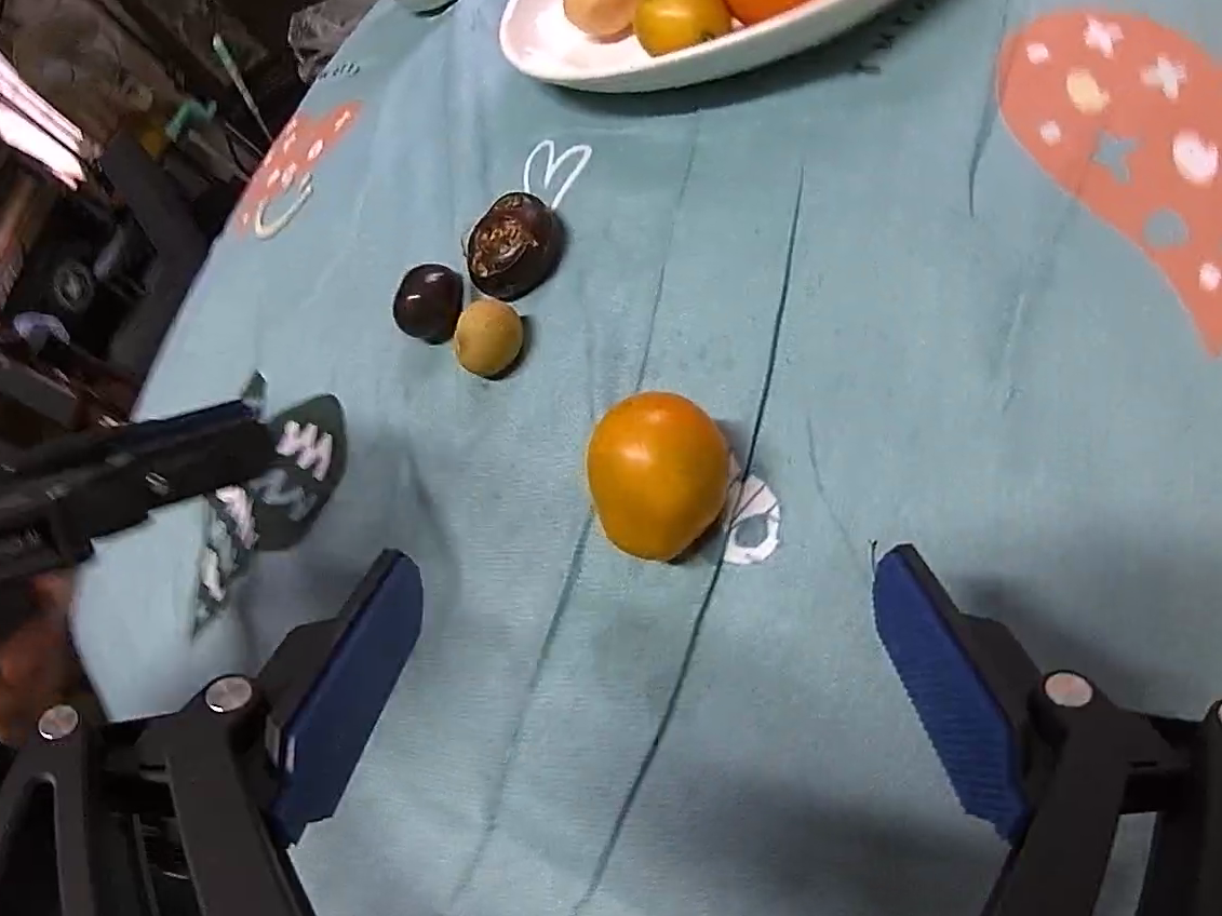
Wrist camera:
Claim one: the dark plum sits left of the orange fruit at pixel (658, 476). Claim two: the dark plum sits right of the orange fruit at pixel (658, 476). Which claim is true, the first claim or the second claim?
A) the second claim B) the first claim
Answer: B
Would an on-camera flash light the orange fruit at pixel (658, 476) less strongly than the dark ridged fruit at pixel (514, 245)?
A) no B) yes
Answer: A
Suppose a caption reads 'the orange fruit at pixel (658, 476) appears on the right side of the dark plum'. Is the caption correct?
A) no B) yes
Answer: B
Which side of the photo, top or bottom, should a crop start from so that the dark plum disappears before the orange fruit at pixel (658, 476)?
A) top B) bottom
Answer: A
Reading the photo as a north-up map, which of the dark plum or the orange fruit at pixel (658, 476) would you reach first when walking in from its northern edge?
A) the dark plum B) the orange fruit
Answer: A
